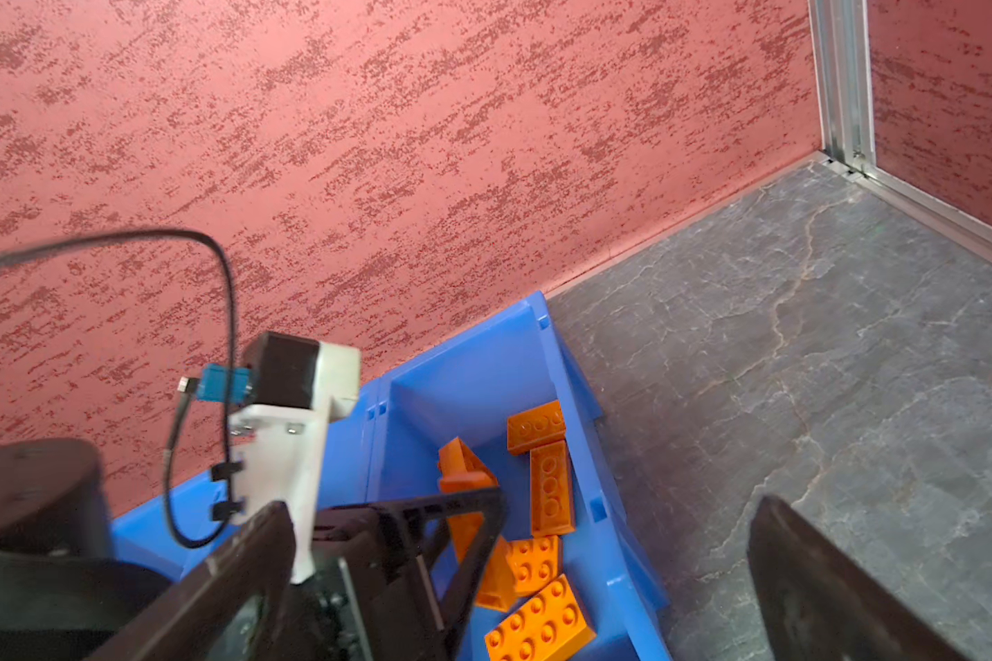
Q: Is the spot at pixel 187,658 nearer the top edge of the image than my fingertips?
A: No.
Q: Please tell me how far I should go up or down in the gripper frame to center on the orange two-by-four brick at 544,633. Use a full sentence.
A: The TCP, moving up or down in the tool frame to center on the orange two-by-four brick at 544,633, needs to go 23.1 cm down.
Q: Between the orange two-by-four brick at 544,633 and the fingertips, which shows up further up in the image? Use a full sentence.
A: In the image, the fingertips appear further up.
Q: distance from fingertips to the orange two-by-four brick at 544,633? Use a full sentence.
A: The orange two-by-four brick at 544,633 is located 25.1 cm from the end effector's fingertips.
